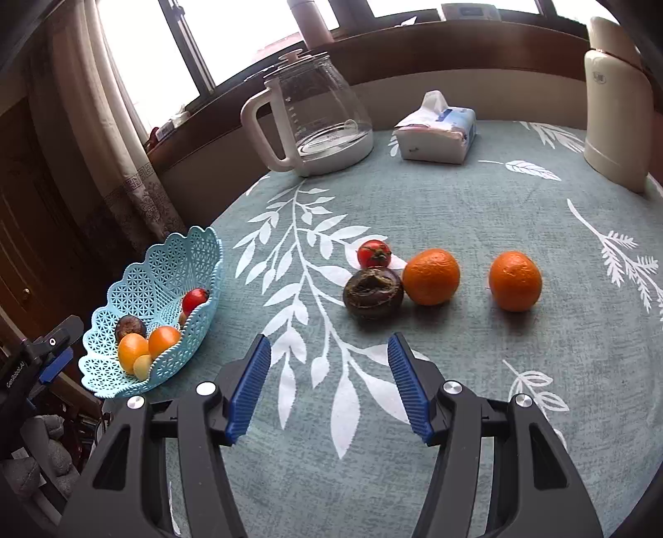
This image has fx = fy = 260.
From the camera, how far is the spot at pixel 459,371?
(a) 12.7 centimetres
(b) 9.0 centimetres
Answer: a
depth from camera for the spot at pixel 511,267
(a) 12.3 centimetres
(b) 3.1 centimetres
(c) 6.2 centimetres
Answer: a
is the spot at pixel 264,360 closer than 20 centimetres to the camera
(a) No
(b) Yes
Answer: b
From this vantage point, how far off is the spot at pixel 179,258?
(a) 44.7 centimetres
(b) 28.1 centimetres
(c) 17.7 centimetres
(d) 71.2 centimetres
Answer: b
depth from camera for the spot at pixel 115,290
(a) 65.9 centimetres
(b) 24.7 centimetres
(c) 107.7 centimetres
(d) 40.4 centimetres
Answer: b
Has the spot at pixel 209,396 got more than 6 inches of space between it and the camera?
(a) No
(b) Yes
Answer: a
